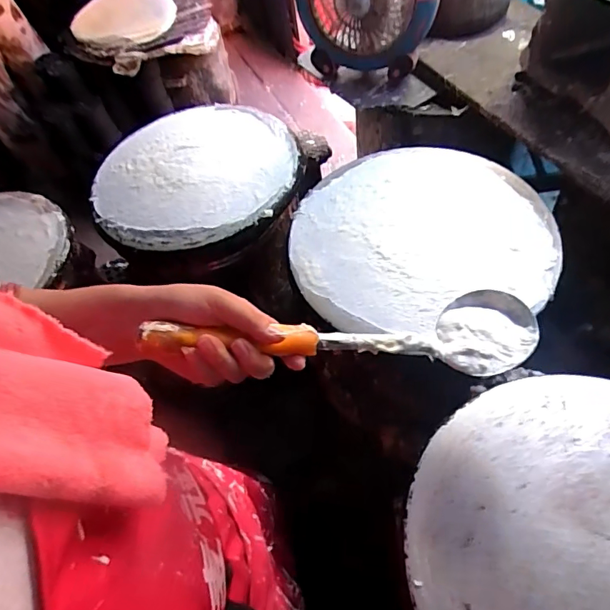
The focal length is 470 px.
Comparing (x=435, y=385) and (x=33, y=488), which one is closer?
(x=33, y=488)

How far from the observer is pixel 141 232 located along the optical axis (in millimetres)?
760

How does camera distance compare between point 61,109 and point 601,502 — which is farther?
point 61,109

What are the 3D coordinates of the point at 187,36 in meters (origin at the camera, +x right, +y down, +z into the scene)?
(-0.378, -0.866, 1.500)

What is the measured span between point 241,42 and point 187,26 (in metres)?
1.076

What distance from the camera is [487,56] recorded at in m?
0.890

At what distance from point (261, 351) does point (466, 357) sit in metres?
0.215

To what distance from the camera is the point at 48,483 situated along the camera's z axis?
0.214 metres

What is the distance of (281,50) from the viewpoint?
2601 mm

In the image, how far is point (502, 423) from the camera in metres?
0.521

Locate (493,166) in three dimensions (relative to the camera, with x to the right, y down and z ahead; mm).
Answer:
(299, -220, 738)

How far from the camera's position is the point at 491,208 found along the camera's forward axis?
2.248 ft

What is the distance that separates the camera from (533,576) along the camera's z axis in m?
0.437

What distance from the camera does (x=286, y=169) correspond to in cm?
79.4

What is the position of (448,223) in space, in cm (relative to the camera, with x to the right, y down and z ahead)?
(21.1, -12.1, 68.7)

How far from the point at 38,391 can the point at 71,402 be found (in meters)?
0.019

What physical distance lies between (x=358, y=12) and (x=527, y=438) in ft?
2.418

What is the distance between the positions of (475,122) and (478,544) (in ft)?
2.307

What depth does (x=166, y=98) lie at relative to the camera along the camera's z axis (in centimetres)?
176.6

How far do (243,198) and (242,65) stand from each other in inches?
79.31

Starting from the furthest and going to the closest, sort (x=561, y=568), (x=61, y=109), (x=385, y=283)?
(x=61, y=109) > (x=385, y=283) > (x=561, y=568)

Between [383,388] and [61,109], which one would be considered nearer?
[383,388]

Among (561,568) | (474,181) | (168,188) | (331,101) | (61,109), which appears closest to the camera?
(561,568)
